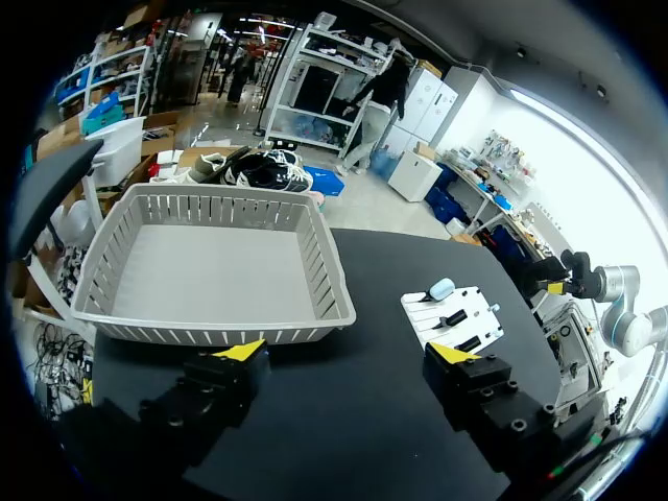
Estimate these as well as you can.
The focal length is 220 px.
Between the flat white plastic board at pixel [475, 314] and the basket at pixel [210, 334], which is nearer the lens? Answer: The basket.
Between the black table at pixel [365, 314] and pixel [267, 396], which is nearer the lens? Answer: Pixel [267, 396].
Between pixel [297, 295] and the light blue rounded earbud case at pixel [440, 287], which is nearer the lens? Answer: Pixel [297, 295].
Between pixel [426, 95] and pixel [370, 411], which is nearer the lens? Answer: Pixel [370, 411].
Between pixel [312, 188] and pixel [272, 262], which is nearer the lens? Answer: Pixel [272, 262].
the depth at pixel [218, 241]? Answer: 0.321 metres.
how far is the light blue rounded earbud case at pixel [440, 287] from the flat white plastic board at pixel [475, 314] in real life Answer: 0.157 metres.
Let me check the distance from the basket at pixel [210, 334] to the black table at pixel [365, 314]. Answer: 0.234 metres.
